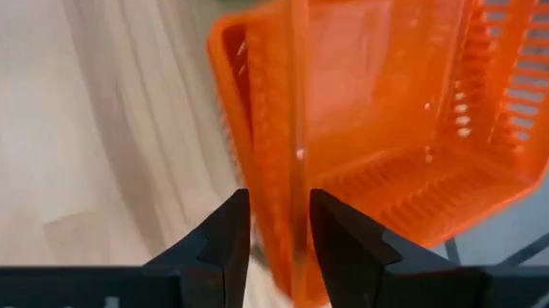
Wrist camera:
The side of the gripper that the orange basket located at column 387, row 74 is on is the right.
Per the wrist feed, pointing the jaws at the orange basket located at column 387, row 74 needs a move up.
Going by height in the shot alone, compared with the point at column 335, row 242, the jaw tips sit higher.
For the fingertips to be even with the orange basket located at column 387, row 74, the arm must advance 87 mm.
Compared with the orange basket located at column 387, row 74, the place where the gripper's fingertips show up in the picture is lower.
